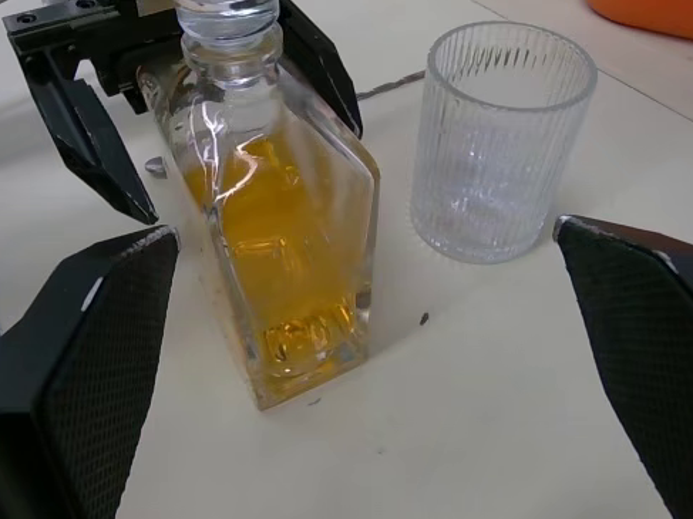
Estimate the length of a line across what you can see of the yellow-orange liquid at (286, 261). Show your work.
Real size ≈ 4.0 cm
Edge pixels: (235, 277), (350, 243)
Size in the image = √((350 − 235)² + (277 − 243)²) = 120 px
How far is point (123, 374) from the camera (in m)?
0.076
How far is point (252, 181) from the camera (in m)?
0.156
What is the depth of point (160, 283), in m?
0.094
